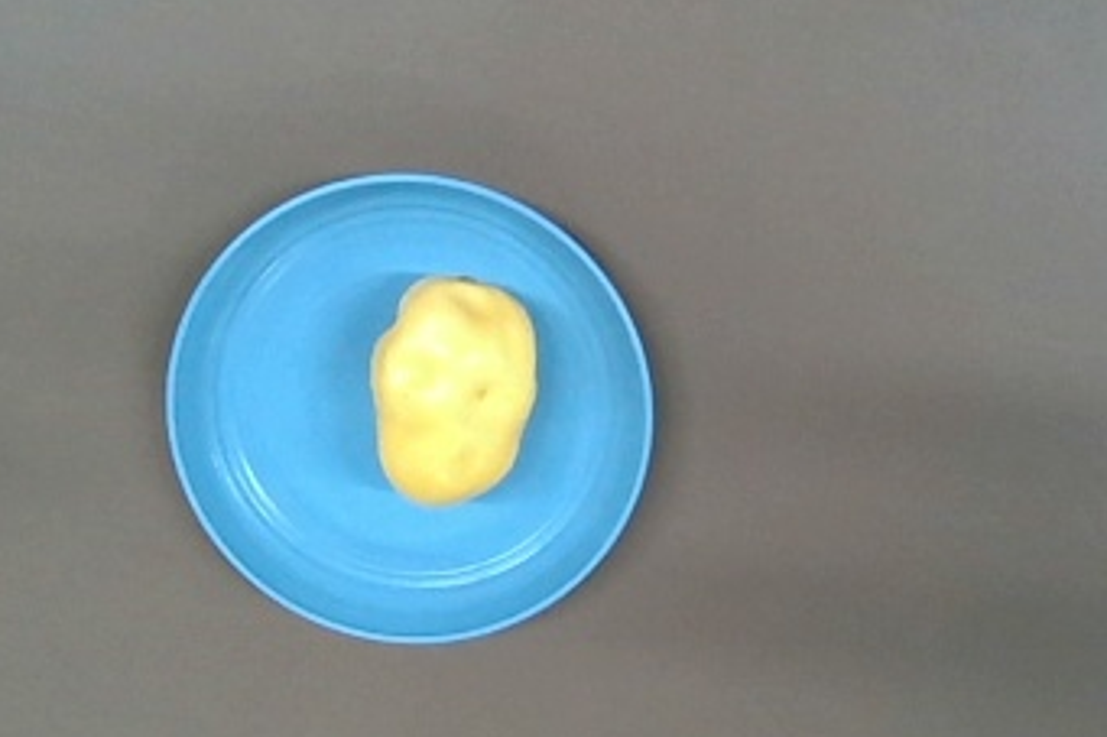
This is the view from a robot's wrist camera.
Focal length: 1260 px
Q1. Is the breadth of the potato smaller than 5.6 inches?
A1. yes

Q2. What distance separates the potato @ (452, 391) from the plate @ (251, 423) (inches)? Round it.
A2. It comes to 4 inches.

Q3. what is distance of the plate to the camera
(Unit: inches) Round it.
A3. 21 inches or so.

